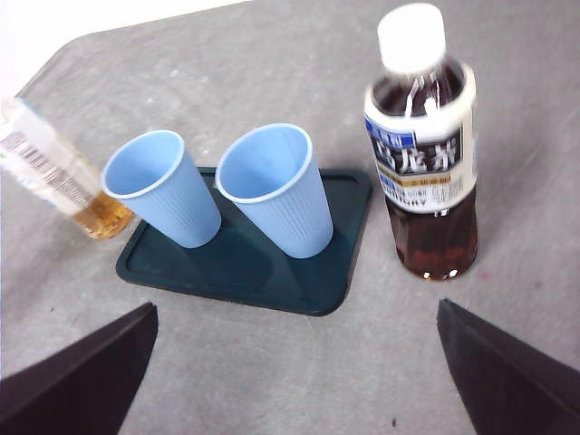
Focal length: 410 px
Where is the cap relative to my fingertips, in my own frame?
The move is 54 mm right, 83 mm up and 109 mm forward.
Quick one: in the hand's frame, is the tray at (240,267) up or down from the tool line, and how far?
For the arm to point straight at the tray at (240,267), its up/down shift in the tool frame is 122 mm down.
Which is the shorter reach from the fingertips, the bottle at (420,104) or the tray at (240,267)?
Should be the bottle.
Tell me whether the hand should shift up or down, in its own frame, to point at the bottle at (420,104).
To aim directly at the bottle at (420,104), the end effector must shift, in its own frame, up.
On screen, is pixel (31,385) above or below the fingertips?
Pixel (31,385) appears below the fingertips in the picture.
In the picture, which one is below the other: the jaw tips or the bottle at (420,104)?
The jaw tips appear below the bottle at (420,104) in the picture.
